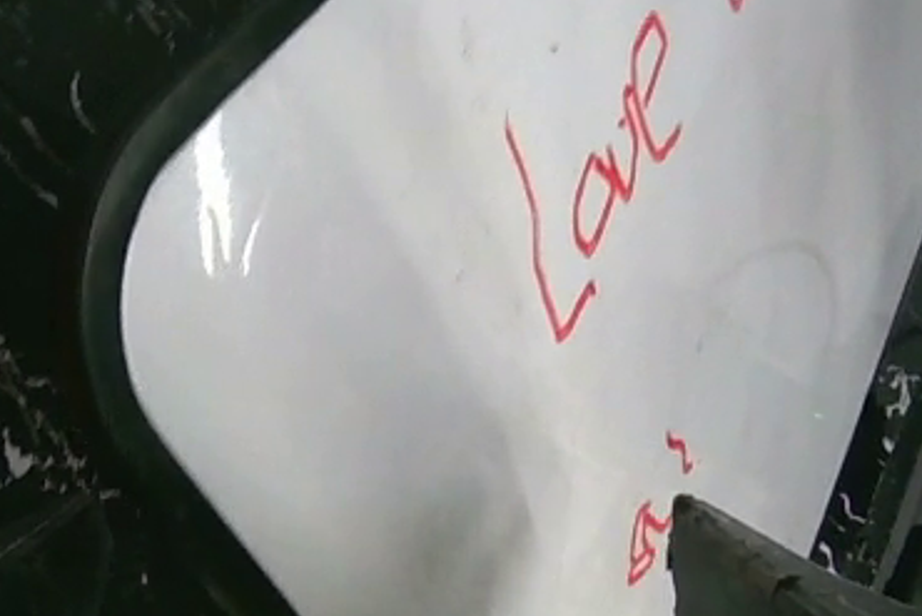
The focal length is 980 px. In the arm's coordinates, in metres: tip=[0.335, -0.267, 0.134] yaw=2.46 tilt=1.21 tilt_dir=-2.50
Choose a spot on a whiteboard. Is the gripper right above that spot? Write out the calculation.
Whiteboard: pixel (532, 245)
Going straight down, the gripper lands at: (377, 524)
Gap right in the picture ~ 0.017 m
Gap up in the picture ~ 0.044 m
Picture right, in the arm's axes = (cos(yaw), sin(yaw)) = (cos(2.46), sin(2.46)) = (-0.777, 0.630)
Picture up, in the arm's axes = (-sin(yaw), cos(yaw)) = (-0.630, -0.777)
Move = gap right * picture right + gap up * picture up = 0.017 * (-0.777, 0.630) + 0.044 * (-0.630, -0.777) = (-0.041, -0.023) m
New position = tip + move = (0.335, -0.267) + (-0.041, -0.023) = (0.294, -0.290) m
Distance to move = sqrt((-0.041)**2 + (-0.023)**2) = 0.047 m
Lined up (within 0.02 m)? 0.047 >= 0.02, so no
